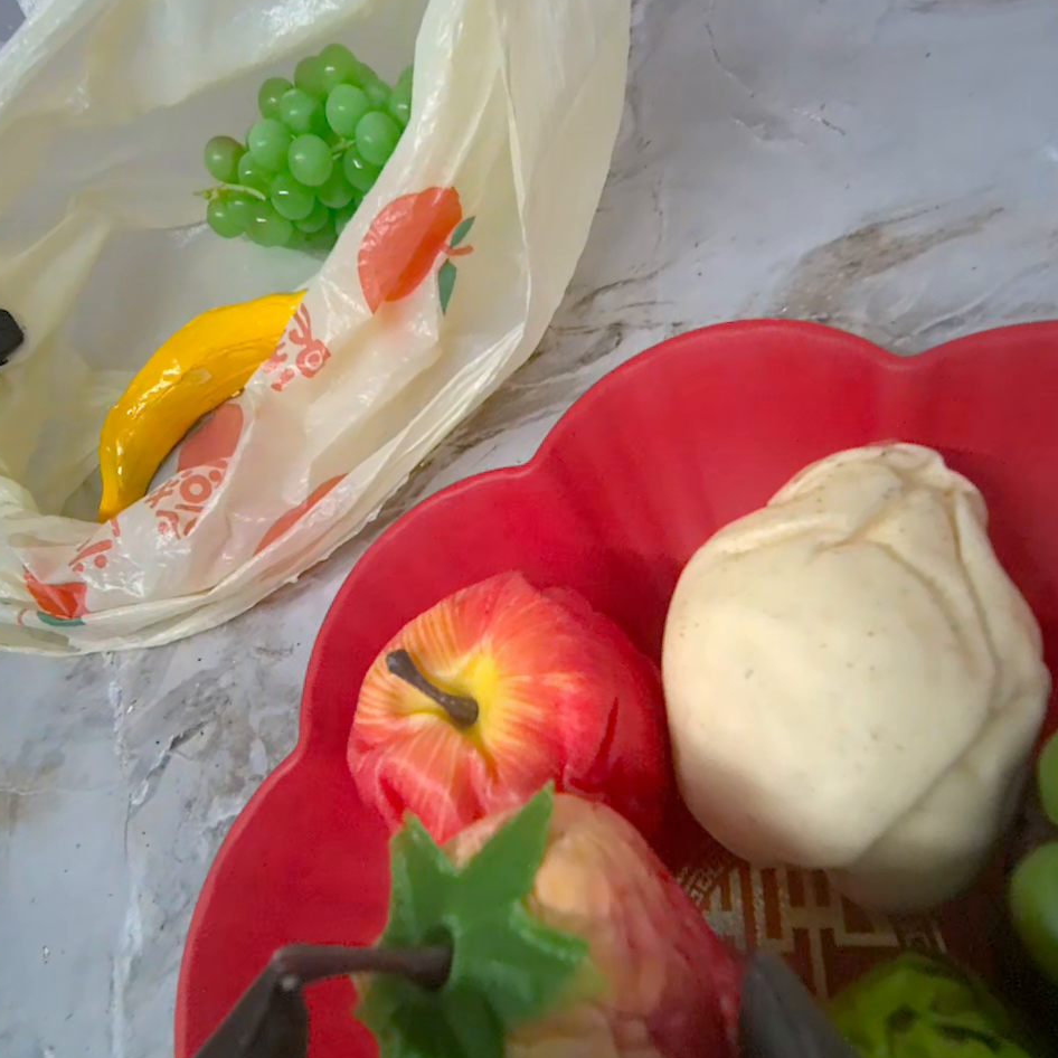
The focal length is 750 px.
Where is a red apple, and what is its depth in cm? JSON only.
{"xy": [512, 699], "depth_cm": 14.2}
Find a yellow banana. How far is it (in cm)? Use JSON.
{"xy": [222, 345], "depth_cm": 32.9}
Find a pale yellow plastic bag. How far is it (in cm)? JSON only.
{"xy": [43, 205], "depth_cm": 32.4}
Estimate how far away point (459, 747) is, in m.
0.142
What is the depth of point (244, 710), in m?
0.270
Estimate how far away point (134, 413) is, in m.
0.338
